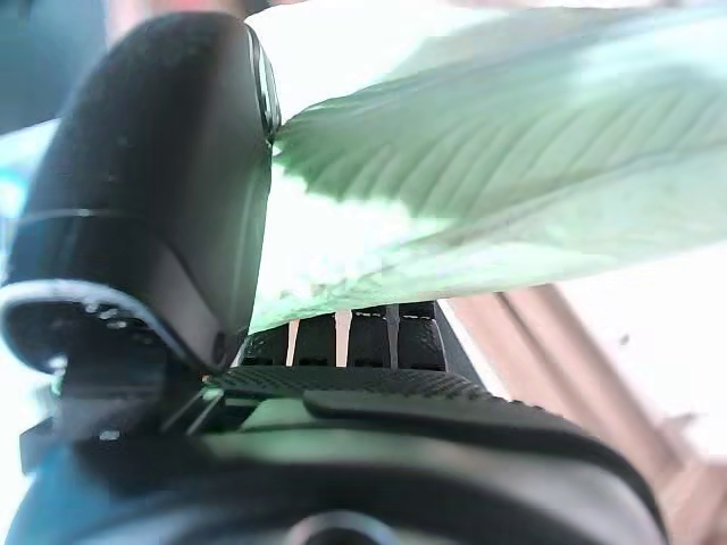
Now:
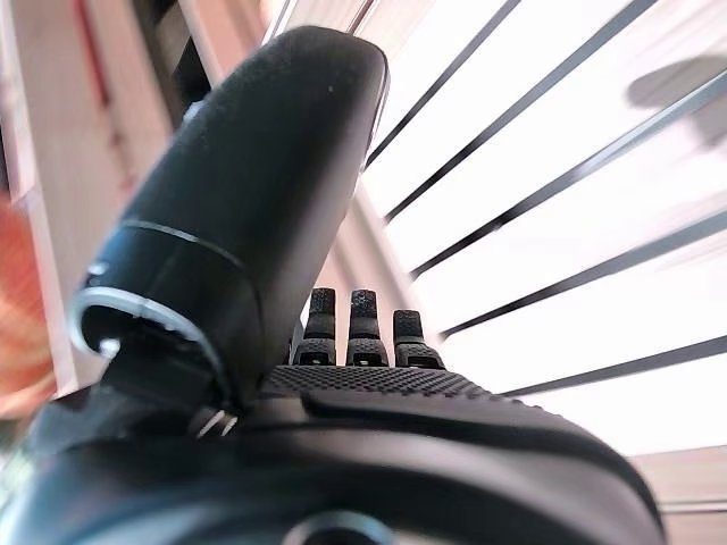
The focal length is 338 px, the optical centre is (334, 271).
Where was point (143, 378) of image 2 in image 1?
on the gripper
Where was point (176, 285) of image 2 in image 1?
on the gripper
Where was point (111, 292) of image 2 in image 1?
moved
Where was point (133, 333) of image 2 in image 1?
on the gripper
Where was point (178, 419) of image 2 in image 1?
on the gripper
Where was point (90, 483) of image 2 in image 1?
on the gripper
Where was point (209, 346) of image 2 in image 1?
on the gripper
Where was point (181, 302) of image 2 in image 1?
on the gripper
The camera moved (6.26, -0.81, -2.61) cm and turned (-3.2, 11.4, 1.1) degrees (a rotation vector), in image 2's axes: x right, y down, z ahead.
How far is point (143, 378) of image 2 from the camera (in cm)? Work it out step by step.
Same point in image 1: it moves with the camera, so can't triangulate
Depth by eye ≈ 4.9 cm
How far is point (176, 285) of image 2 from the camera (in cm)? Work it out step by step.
Same point in image 1: it moves with the camera, so can't triangulate
Depth by eye ≈ 5.3 cm
